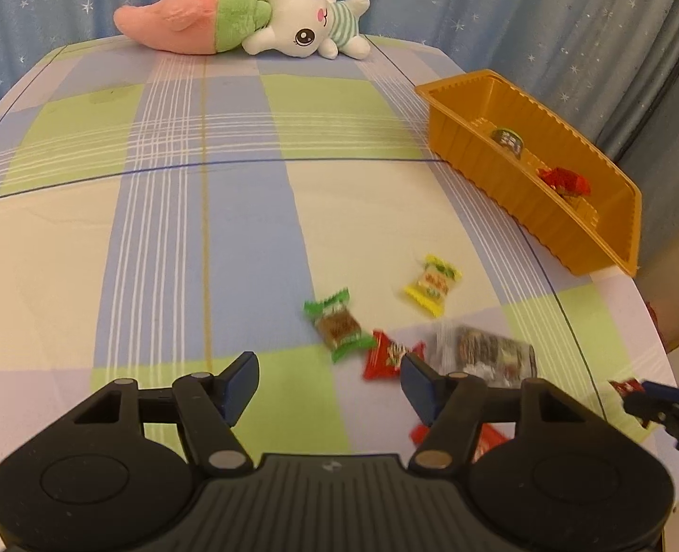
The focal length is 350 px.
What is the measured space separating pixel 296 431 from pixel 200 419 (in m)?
0.12

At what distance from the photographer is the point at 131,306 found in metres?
0.20

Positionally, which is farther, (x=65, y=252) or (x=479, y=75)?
(x=479, y=75)

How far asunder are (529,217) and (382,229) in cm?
15.3

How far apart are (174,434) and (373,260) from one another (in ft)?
0.58

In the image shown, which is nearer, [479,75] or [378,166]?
[378,166]

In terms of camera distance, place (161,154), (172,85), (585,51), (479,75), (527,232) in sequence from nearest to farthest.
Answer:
(161,154)
(527,232)
(172,85)
(479,75)
(585,51)

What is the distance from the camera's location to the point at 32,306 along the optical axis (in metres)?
0.18

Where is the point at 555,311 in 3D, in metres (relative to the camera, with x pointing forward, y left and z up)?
(0.270, -0.191, -0.031)

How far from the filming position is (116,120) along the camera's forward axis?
0.29 m

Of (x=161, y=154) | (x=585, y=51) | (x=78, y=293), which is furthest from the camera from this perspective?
(x=585, y=51)

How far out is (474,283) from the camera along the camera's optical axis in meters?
0.27

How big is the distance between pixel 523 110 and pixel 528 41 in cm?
50.8

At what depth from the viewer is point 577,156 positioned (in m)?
0.37

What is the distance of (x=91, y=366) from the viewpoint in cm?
17.1

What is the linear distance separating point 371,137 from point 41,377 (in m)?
0.36

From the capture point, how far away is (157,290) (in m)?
0.21

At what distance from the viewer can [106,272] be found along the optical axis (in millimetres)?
206

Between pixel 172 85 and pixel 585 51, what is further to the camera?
pixel 585 51

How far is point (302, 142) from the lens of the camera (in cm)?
32.1

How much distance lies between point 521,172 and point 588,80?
3.391 ft

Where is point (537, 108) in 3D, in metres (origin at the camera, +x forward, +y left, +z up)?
(0.375, -0.264, 0.221)

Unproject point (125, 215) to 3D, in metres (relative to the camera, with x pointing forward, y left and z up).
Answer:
(0.235, 0.165, 0.047)
